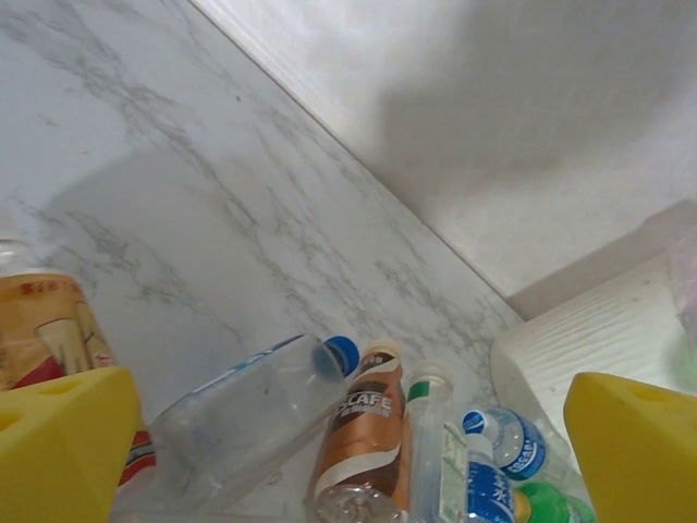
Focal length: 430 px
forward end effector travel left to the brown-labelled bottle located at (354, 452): 0.098m
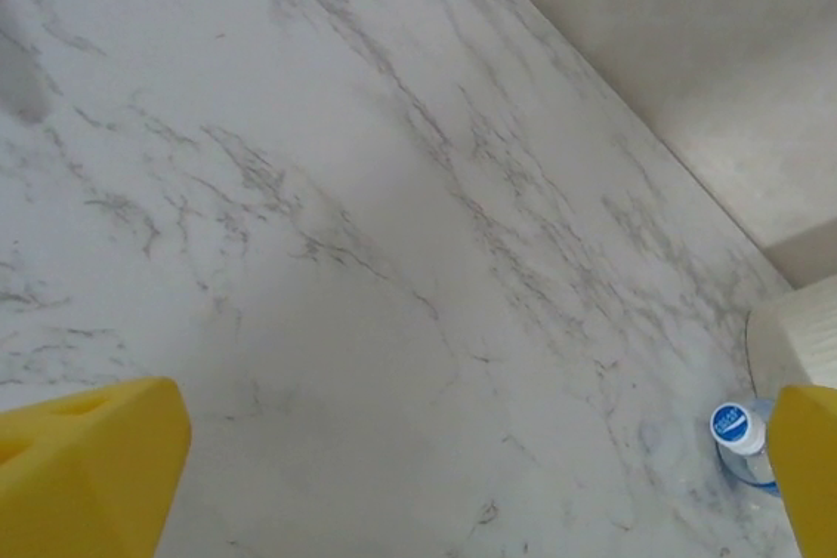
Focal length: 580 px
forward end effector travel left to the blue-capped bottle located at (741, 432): 0.203m
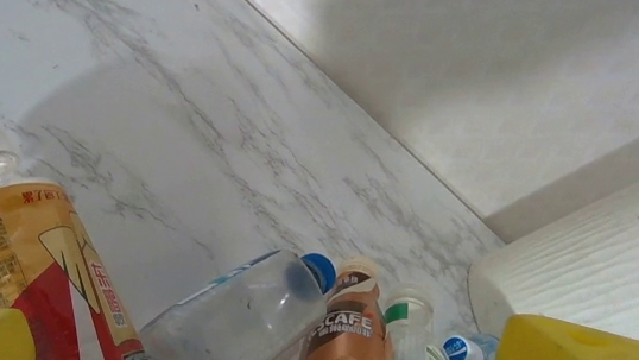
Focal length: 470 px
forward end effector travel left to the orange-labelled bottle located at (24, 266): 0.062m
